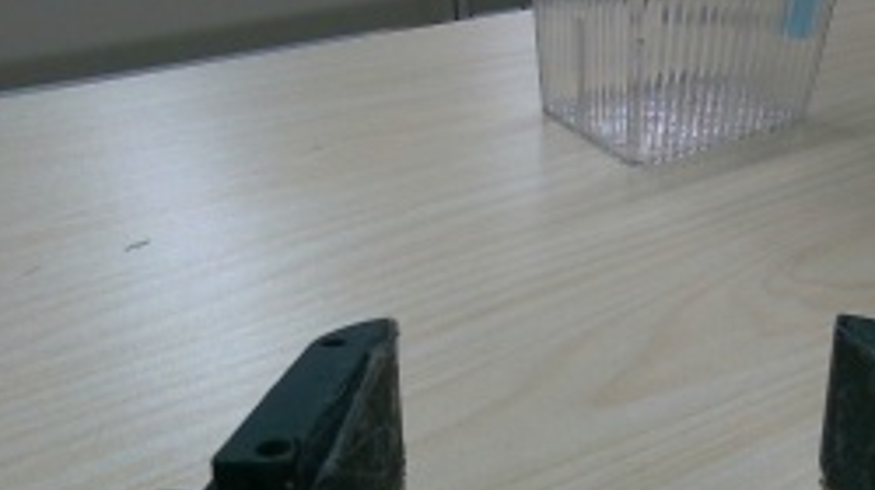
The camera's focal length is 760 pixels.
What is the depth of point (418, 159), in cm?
31.7
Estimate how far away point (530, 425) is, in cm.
18.8
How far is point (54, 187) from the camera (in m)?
0.297
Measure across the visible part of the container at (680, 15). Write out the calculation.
True span ~ 12.1 cm
Opposite edges: (537, 29), (827, 29)
Span in pixels = 827 - 537 = 290 px
